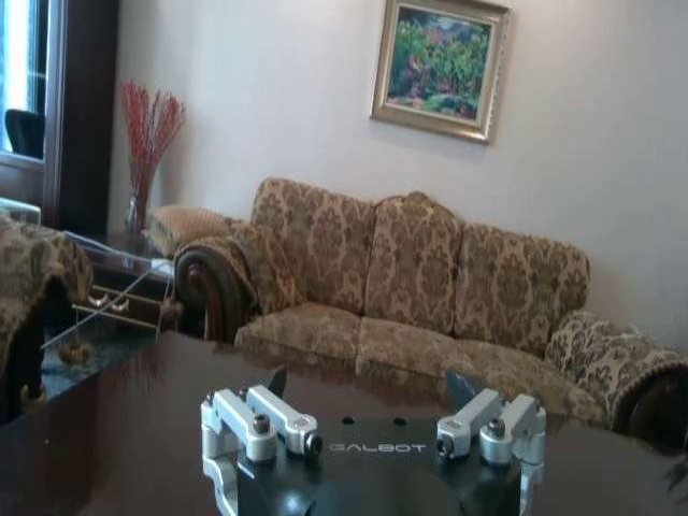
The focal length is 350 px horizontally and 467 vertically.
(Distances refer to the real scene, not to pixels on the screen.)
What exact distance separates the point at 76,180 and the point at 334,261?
168.3 cm

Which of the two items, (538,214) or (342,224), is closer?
(342,224)

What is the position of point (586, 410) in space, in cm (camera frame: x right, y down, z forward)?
(96.6, 45.8, 141.5)

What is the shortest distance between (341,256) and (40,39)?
6.600 feet

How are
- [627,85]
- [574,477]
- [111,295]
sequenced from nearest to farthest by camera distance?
[574,477]
[111,295]
[627,85]

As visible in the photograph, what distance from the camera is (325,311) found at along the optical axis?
72.41 inches

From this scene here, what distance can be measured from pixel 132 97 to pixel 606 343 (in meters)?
2.811

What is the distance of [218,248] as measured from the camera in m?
1.578

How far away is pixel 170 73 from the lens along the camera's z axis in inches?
92.75

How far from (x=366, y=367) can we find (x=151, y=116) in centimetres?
192.0

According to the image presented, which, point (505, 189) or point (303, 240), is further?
point (505, 189)

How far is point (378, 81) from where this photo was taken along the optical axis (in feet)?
7.428

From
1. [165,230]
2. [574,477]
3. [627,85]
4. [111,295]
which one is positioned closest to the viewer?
[574,477]

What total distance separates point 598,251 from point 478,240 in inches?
35.35

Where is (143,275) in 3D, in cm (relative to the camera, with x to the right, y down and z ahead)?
(-96.1, 5.3, 161.7)

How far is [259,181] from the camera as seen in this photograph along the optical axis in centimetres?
235.4

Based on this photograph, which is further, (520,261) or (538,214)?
(538,214)

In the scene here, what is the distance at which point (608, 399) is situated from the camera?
4.724ft

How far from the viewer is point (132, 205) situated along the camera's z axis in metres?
2.229

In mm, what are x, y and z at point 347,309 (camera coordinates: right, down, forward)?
(-11, 205, 1986)

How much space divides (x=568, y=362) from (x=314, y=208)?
1479 mm

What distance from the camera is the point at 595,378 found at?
60.83 inches

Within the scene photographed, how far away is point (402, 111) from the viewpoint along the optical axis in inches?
89.88
